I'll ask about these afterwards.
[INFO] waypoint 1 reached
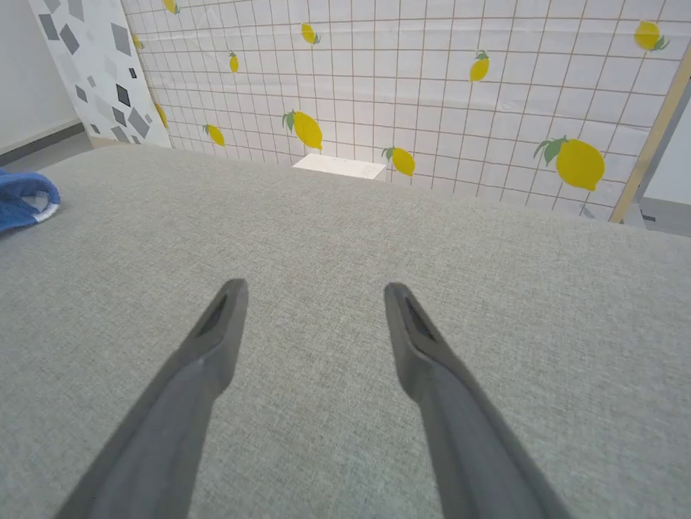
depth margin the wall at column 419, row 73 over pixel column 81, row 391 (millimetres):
554
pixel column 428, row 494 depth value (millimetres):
130
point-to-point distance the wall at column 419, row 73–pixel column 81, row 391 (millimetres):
752
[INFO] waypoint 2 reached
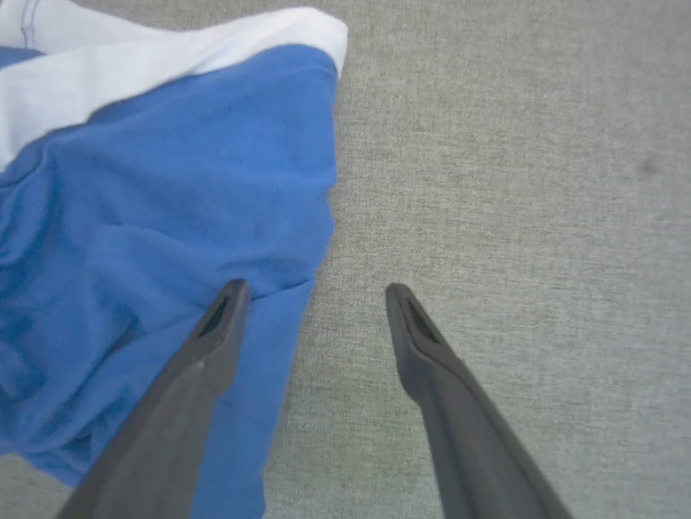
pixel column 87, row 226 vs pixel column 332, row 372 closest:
pixel column 87, row 226
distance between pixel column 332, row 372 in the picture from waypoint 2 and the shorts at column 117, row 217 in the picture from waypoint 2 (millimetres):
93
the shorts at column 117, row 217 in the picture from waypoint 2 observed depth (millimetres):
109
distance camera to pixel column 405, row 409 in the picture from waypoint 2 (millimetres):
135
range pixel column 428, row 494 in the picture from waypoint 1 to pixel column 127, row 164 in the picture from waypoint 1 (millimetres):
446
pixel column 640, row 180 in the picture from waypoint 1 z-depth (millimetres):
660
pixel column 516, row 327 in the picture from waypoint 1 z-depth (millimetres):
190
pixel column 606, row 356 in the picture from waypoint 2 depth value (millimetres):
141
